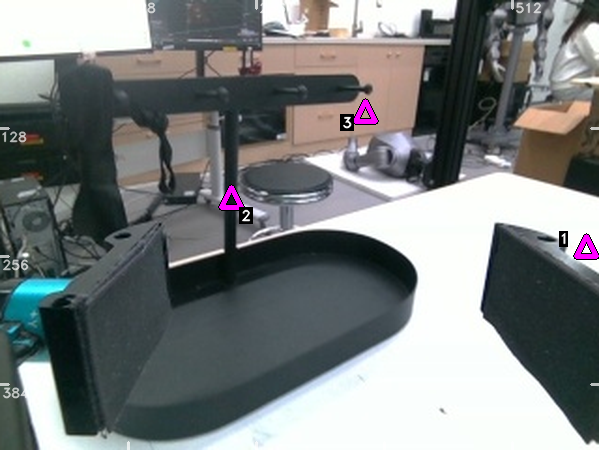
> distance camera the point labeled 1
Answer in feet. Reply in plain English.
Approximately 1.6 feet.
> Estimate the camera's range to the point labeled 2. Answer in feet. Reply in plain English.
Approximately 1.2 feet.
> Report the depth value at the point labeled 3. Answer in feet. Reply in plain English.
The depth is 10.9 feet.
